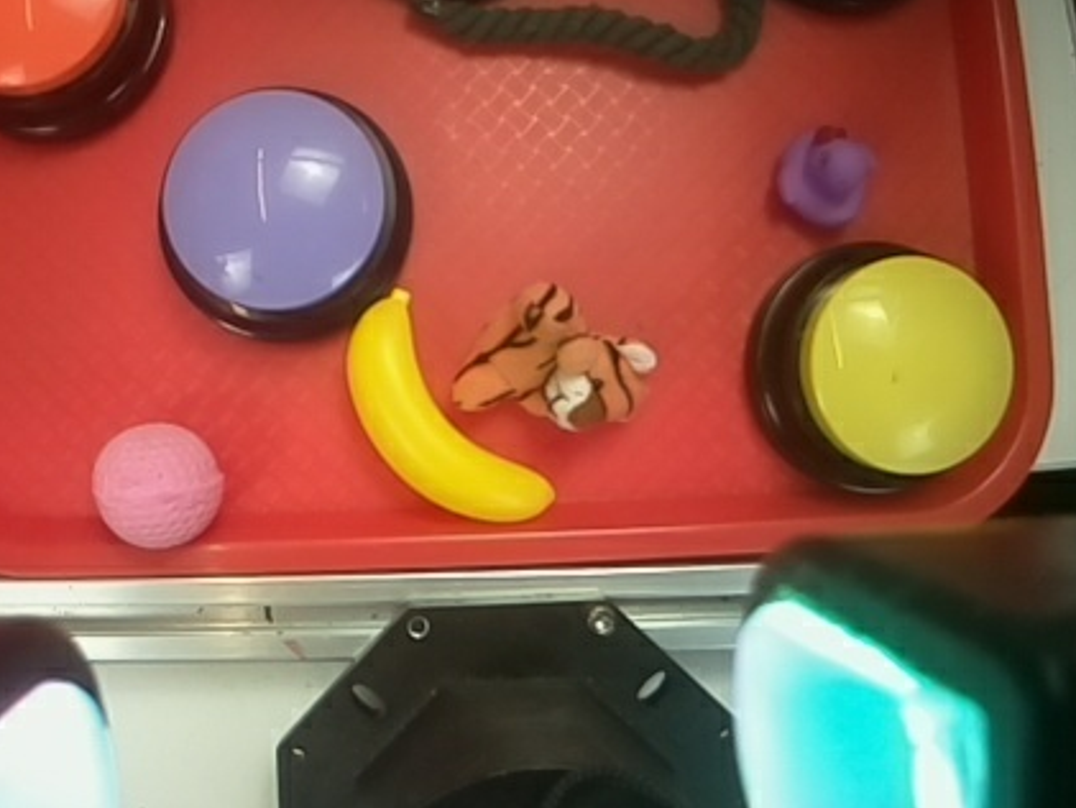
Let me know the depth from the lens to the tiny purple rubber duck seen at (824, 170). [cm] 28.1 cm
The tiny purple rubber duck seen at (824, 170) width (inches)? 1.2 in
